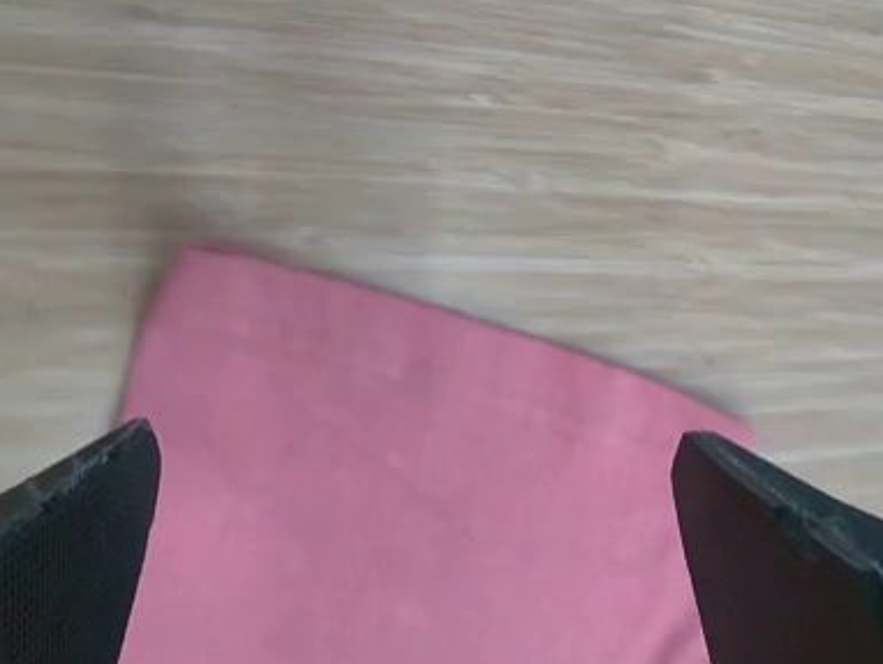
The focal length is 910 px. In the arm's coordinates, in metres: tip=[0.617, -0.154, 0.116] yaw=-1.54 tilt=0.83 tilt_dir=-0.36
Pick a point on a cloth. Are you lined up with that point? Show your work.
Cloth: pixel (412, 653)
Where the gripper would land if lowered straight down: (292, 356)
Offset right in the image ~ 0.034 m
Offset up in the image ~ -0.088 m
Image right, in the arm's axes = (cos(yaw), sin(yaw)) = (cos(-1.54), sin(-1.54)) = (0.031, -1.000)
Image up, in the arm's axes = (-sin(yaw), cos(yaw)) = (1.000, 0.031)
Move = offset right * image right + offset up * image up = 0.034 * (0.031, -1.000) + (-0.088) * (1.000, 0.031) = (-0.087, -0.037) m
Target = tip + move = (0.617, -0.154) + (-0.087, -0.037) = (0.530, -0.191) m
Length of the move = sqrt((-0.087)**2 + (-0.037)**2) = 0.095 m
Lined up (within 0.02 m)? 0.095 >= 0.02, so no
